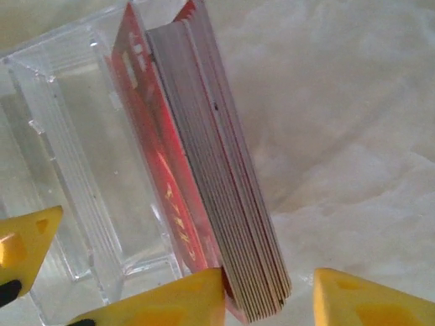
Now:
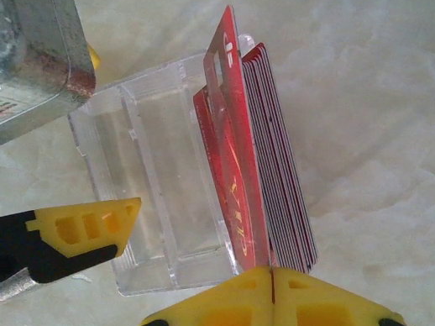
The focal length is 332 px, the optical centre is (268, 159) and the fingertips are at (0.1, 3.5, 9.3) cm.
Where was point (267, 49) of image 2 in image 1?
[207, 3]
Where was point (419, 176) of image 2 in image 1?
[409, 161]
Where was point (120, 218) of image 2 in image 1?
[27, 240]
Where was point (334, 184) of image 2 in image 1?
[310, 173]
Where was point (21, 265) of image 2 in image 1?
out of view
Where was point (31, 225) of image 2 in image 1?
out of view
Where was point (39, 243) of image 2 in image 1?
out of view
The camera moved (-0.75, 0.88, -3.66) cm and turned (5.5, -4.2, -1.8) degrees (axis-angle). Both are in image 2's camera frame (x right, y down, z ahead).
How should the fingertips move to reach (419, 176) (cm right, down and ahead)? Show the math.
Same point in image 1: (409, 161)
Lens distortion: small
With the camera's turn undone = (409, 161) rotated by (-5.5, 4.2, 1.8) degrees = (439, 199)
Shift in y = 199 − 176 = 23 px
Pixels from centre = 199 − 159 = 40 px
Depth = (focal length × move down − pixels from centre × move ahead) ÷ shift = (332 × 0.88 − 40 × (-3.66)) ÷ 23 = (292.16 − (-146.4)) ÷ 23 = 438.56 ÷ 23 = 19.1 cm
Right of the camera = (x − centre x) × depth ÷ focal length = (419 − 268) × 19.1 ÷ 332 = 8.7 cm
Down from the camera = (y − centre y) × depth ÷ focal length = (176 − 159) × 19.1 ÷ 332 = 1.0 cm
From the fingertips = (right, down, depth) − fingertips = (8.7, 1.0, 19.1) − (0.1, 3.5, 9.3) = (8.6, -2.5, 9.8) cm
Would closing now pinch that exact spot? no
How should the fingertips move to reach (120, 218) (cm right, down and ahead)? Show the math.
Same point in image 1: (27, 240)
Lens distortion: small
With the camera's turn undone = (27, 240) rotated by (-5.5, 4.2, 1.8) degrees = (54, 263)
Shift in x = 54 − 120 = -66 px
Pixels from centre = 54 − 268 = -214 px
Depth = (focal length × move right − pixels from centre × move ahead) ÷ shift = (332 × (-0.75) − (-214) × (-3.66)) ÷ (-66) = (-249 − 783.24) ÷ (-66) = -1032.24 ÷ (-66) = 15.6 cm
Right of the camera = (x − centre x) × depth ÷ focal length = (120 − 268) × 15.6 ÷ 332 = -7.0 cm
Down from the camera = (y − centre y) × depth ÷ focal length = (218 − 159) × 15.6 ÷ 332 = 2.8 cm
From the fingertips = (right, down, depth) − fingertips = (-7.0, 2.8, 15.6) − (0.1, 3.5, 9.3) = (-7.1, -0.7, 6.3) cm
Would closing now pinch that exact spot? no
